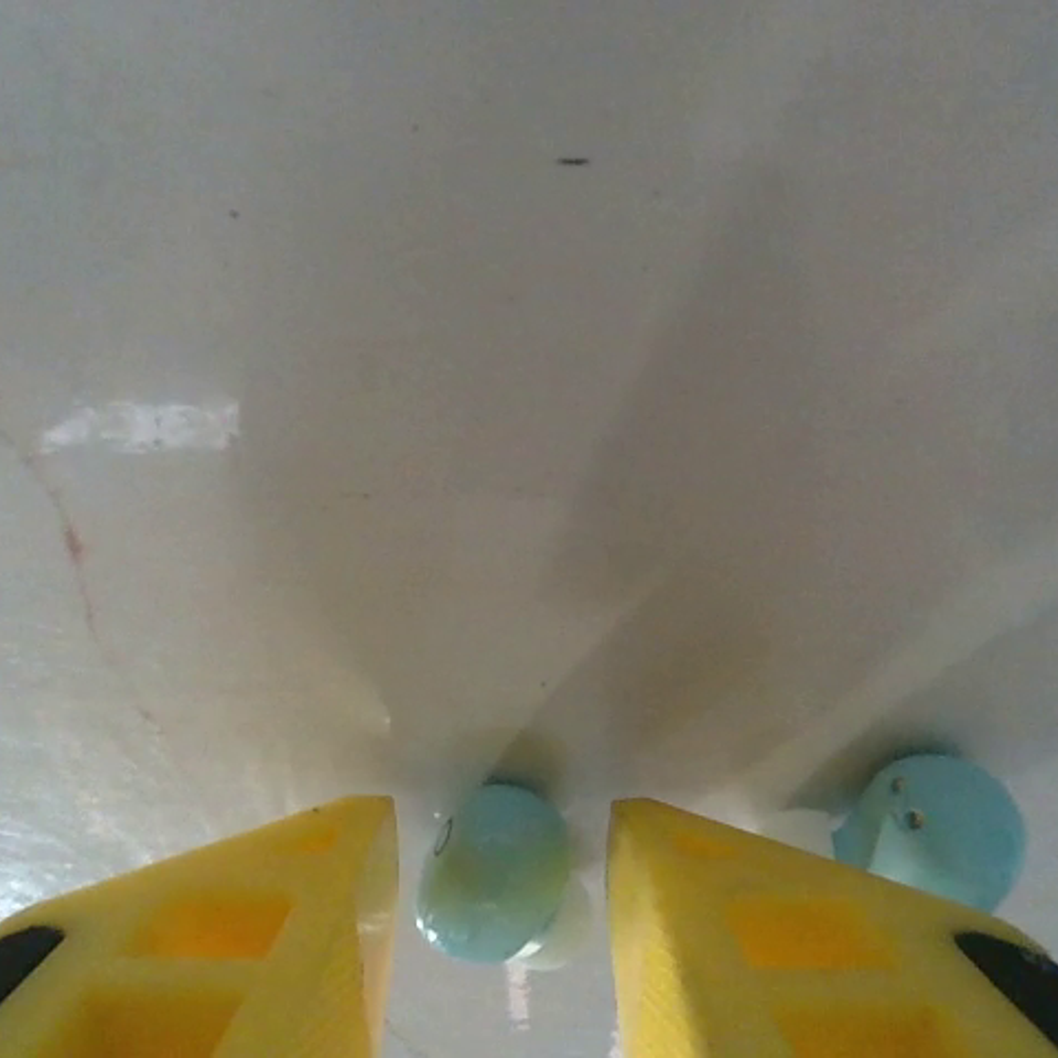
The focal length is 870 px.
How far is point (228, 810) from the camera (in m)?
0.103
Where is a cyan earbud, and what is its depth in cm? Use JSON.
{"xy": [492, 873], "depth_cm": 9.0}
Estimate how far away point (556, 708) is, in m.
0.090
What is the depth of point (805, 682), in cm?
8.6
